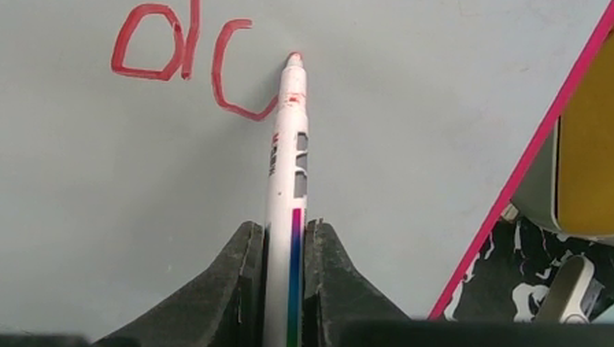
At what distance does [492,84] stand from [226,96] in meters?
0.097

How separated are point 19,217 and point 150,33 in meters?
0.087

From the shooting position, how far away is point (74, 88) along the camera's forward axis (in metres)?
0.184

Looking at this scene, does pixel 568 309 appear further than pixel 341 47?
Yes

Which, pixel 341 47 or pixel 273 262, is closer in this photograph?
pixel 273 262

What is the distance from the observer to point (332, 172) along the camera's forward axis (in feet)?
0.750

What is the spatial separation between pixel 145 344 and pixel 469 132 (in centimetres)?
18.2

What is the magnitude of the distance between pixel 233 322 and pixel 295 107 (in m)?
0.092

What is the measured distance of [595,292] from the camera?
397mm

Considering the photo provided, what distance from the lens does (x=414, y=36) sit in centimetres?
19.7

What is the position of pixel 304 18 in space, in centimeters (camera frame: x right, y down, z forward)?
(-0.1, -4.8, 18.5)

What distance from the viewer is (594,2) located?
20.3cm

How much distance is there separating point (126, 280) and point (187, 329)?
17.2 cm

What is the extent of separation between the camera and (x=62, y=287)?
238mm

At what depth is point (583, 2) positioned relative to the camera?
202 mm

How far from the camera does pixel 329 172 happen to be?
8.99 inches

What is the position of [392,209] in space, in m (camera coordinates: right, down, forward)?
(0.036, 0.015, 0.250)

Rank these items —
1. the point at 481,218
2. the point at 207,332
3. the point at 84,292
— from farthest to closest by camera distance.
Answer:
the point at 481,218
the point at 84,292
the point at 207,332

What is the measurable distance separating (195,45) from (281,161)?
54mm

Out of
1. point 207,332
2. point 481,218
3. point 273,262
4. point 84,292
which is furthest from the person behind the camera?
point 481,218

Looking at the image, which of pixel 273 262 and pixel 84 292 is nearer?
pixel 273 262

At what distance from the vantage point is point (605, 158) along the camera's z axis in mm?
292

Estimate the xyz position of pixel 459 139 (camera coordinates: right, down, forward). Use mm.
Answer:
(60, -13, 232)
